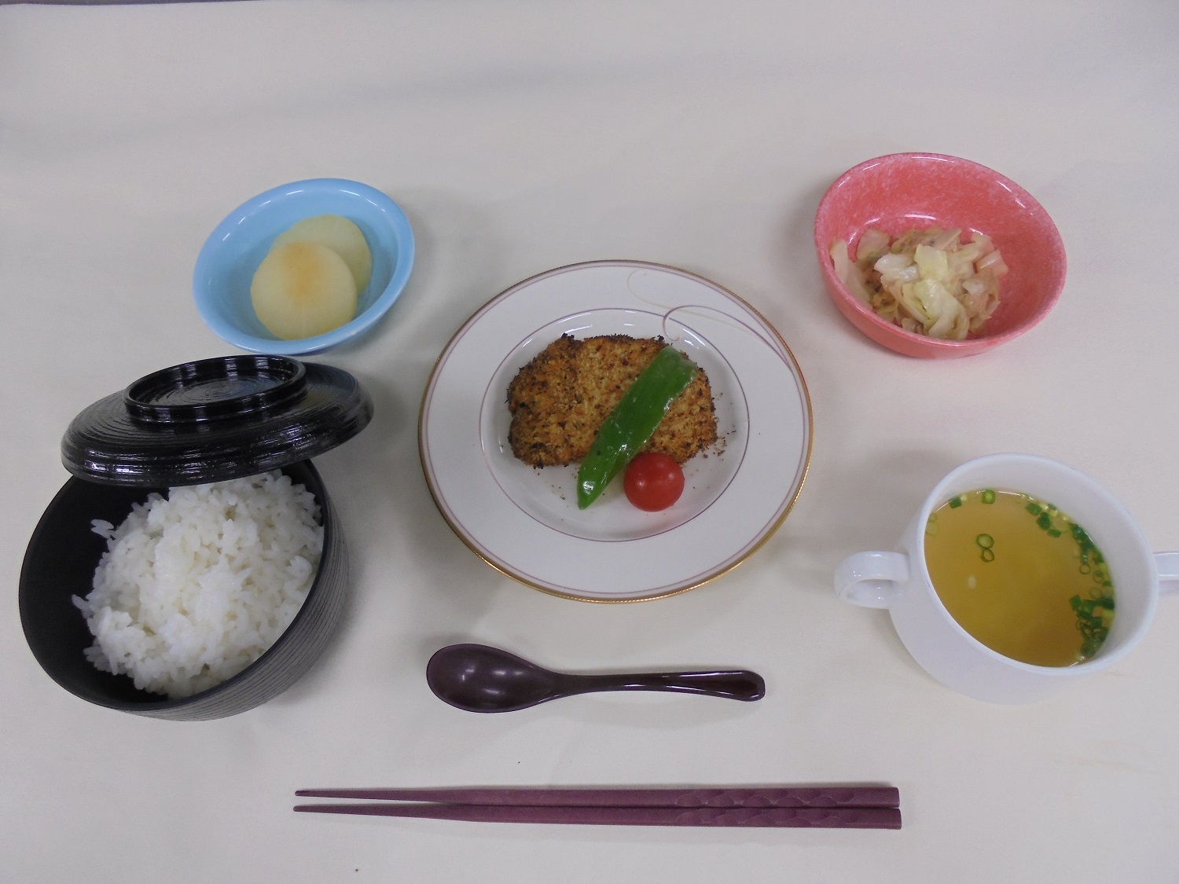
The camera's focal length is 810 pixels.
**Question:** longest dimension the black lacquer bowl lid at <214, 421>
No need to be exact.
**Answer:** 10 cm

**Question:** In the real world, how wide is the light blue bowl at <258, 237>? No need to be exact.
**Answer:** 11 cm

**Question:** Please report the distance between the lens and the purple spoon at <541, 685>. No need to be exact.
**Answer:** 31 cm

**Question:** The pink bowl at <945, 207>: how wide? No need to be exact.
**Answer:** 12 cm

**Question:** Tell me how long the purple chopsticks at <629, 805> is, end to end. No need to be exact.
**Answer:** 21 cm

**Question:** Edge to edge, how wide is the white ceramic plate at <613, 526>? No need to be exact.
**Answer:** 16 cm

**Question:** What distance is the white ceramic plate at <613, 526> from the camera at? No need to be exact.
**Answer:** 35 cm

